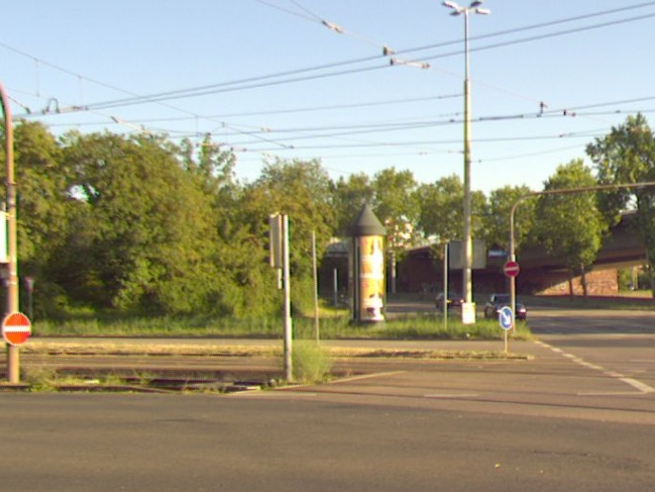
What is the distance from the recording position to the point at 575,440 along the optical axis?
1040cm

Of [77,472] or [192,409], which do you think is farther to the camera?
[192,409]

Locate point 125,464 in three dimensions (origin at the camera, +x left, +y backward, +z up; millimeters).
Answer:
(1845, -10231, -2038)

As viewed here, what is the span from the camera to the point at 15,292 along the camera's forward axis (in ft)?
199

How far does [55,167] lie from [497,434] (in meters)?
54.6

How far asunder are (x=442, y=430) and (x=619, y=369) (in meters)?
12.5

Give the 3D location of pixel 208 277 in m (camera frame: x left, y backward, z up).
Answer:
(7.12, -67.22, -1.97)

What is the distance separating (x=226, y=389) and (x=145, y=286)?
159 feet

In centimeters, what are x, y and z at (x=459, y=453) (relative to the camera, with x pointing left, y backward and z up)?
(-130, -987, -199)

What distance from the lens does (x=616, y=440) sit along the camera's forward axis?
10166mm

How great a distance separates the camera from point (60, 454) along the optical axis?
11113 mm

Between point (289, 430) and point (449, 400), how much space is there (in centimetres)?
422

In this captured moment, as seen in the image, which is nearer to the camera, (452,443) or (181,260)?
(452,443)

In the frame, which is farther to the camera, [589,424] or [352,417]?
[352,417]

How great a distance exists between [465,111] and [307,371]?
26.4m

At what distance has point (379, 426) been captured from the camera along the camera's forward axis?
40.2 feet

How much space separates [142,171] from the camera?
200 ft

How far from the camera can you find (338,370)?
24.5 m

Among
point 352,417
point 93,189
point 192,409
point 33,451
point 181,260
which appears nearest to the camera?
point 33,451

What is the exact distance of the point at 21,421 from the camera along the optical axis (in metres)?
14.5

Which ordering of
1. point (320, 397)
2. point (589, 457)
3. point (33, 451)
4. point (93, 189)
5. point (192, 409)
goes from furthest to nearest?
point (93, 189)
point (320, 397)
point (192, 409)
point (33, 451)
point (589, 457)

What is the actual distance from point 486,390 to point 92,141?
48.1 metres

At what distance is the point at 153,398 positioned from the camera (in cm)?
1764
